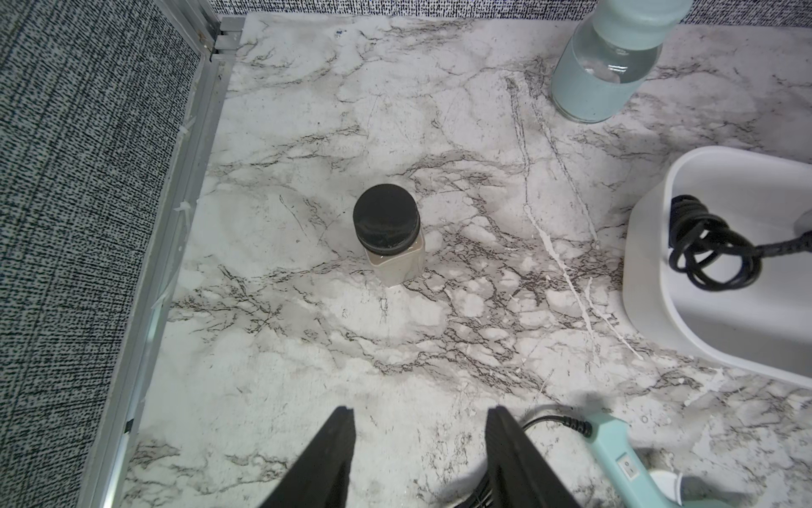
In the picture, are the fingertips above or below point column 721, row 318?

Below.

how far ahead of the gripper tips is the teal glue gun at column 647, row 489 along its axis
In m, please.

0.054 m.

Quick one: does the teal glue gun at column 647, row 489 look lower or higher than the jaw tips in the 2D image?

Lower.

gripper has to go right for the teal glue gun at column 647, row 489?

Yep.

